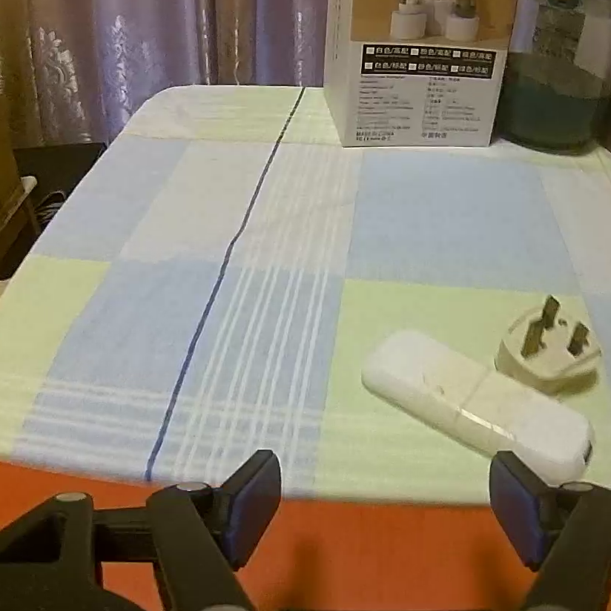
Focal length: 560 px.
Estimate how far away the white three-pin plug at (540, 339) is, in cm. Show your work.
Actual size ≈ 4.9 cm
Opposite edges: (509, 326), (594, 363)
Size in pixels = √((594 - 509)² + (363 - 326)²) = 93 px
Distance = focal length × actual size / size in pixels = 560 × 4.9 / 93 = 29.5 cm
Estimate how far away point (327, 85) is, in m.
0.495
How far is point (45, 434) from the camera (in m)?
0.230
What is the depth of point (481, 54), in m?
0.410
